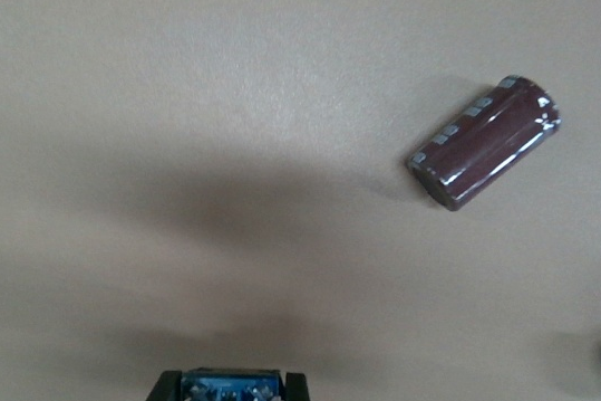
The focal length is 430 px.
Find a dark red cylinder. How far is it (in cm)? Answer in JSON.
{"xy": [507, 122], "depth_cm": 16.6}
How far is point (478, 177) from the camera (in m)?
0.171
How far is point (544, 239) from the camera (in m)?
0.200
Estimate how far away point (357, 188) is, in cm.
19.7
